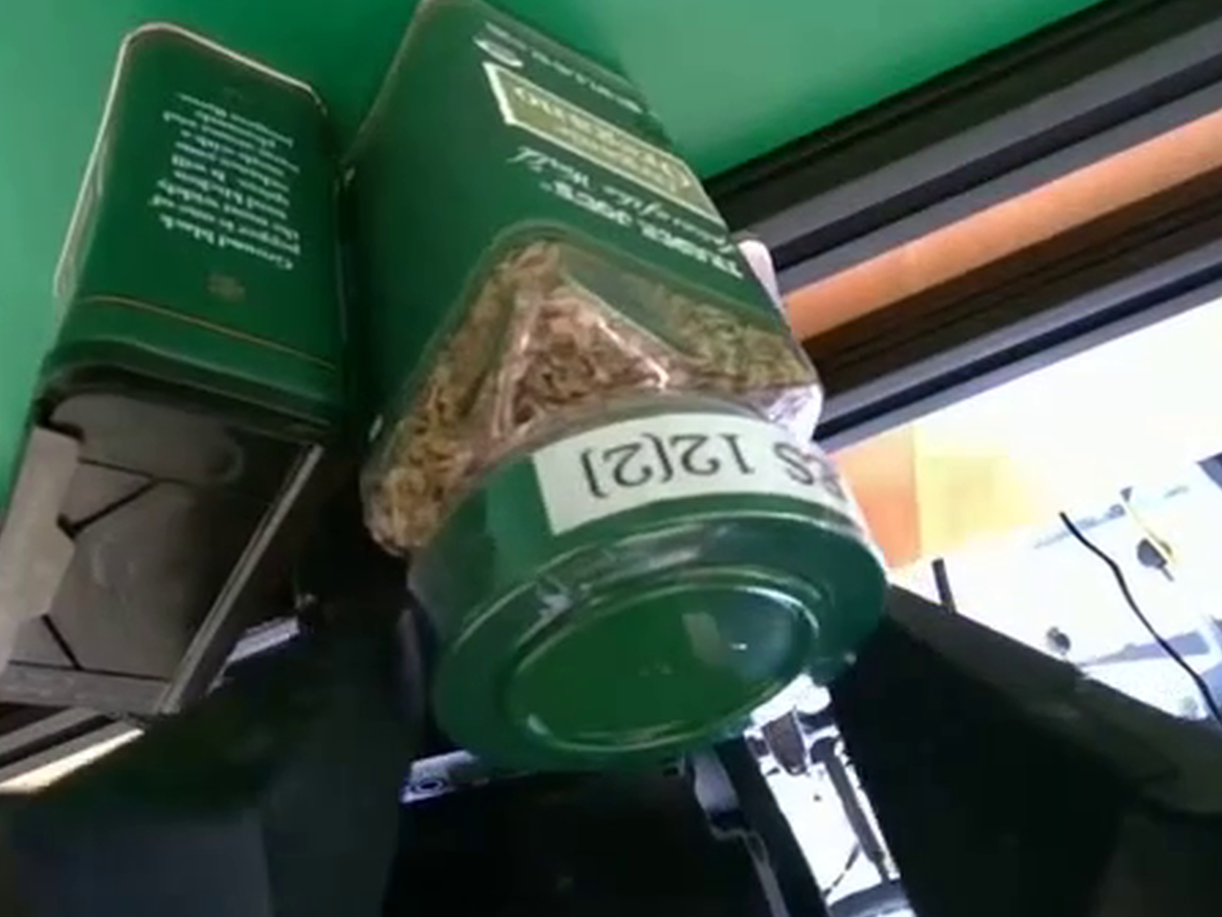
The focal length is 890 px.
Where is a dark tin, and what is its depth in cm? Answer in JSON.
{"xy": [175, 361], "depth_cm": 9.5}
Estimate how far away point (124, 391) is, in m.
0.093
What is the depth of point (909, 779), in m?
0.085
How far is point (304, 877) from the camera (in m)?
0.067
